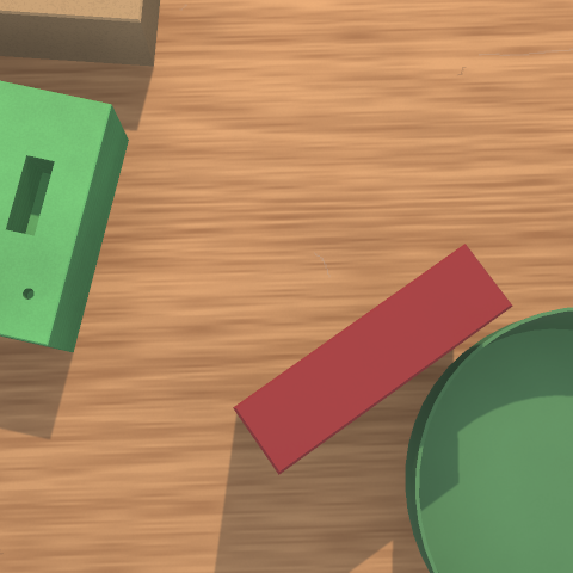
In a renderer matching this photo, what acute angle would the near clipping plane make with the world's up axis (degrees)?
About 81°.
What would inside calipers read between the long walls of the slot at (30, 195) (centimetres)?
About 1.1 cm.
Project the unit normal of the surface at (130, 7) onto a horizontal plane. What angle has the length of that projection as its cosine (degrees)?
About 90°.
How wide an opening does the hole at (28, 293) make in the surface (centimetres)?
About 0.4 cm.
